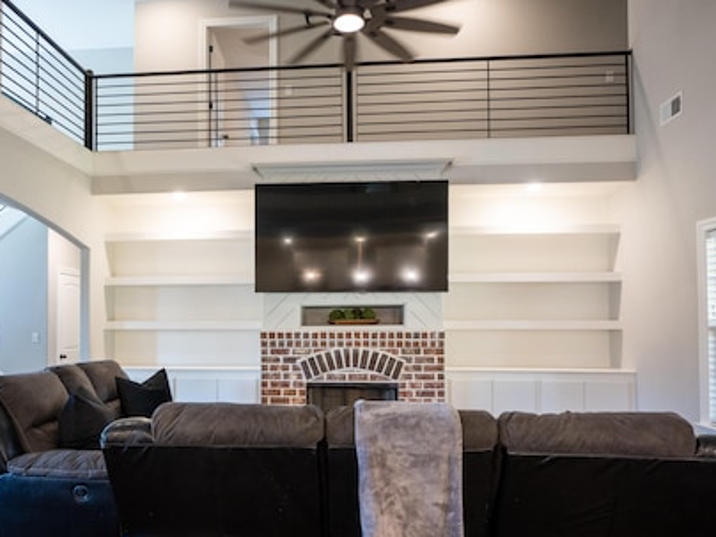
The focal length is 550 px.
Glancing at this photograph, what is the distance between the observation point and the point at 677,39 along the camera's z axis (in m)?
4.89

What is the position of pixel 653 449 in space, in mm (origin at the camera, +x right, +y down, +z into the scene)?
(1000, 627, 1951)

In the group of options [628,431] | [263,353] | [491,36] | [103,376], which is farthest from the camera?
[491,36]

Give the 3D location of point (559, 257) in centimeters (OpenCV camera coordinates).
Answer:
(224, -9, 649)

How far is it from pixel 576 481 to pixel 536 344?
4.61m

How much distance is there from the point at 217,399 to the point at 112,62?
6565 millimetres

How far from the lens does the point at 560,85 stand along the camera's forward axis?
267 inches

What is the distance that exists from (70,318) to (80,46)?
4435 mm

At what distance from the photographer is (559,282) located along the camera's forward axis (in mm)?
6346

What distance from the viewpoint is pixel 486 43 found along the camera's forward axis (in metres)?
7.16

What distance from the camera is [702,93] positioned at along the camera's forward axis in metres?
4.51

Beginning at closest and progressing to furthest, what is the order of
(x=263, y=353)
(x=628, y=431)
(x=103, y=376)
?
1. (x=628, y=431)
2. (x=103, y=376)
3. (x=263, y=353)

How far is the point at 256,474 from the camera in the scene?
196 centimetres

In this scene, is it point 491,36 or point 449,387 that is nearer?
point 449,387

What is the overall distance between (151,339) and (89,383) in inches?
97.5

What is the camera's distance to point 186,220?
21.0 ft

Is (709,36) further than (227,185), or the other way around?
(227,185)

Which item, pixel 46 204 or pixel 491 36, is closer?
pixel 46 204

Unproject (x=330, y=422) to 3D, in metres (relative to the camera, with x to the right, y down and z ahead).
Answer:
(-0.11, 0.59, 2.03)

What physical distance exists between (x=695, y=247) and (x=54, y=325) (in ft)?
22.4

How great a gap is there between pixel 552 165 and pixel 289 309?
299 centimetres

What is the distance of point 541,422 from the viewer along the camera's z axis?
2016 millimetres

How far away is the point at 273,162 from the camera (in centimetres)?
559
